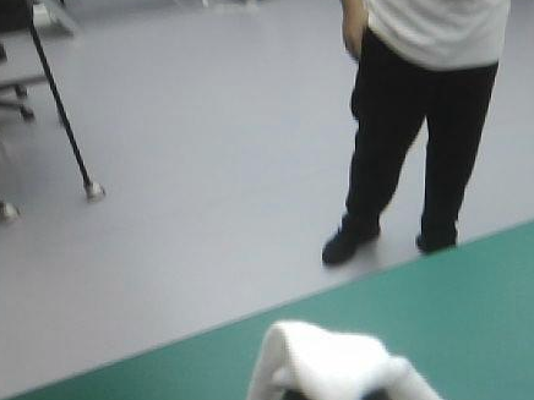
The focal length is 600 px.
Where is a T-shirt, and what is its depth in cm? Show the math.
Location: (439, 27)
Edge pixels: (371, 28), (505, 28)
Size in pixels = 505 - 371 = 134 px
True size ≈ 33.2 cm
Depth = focal length * true size / size in pixels = 600 * 33.2 / 134 = 148.7 cm
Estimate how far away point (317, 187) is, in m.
2.613
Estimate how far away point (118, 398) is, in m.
0.749
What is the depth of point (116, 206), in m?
2.584
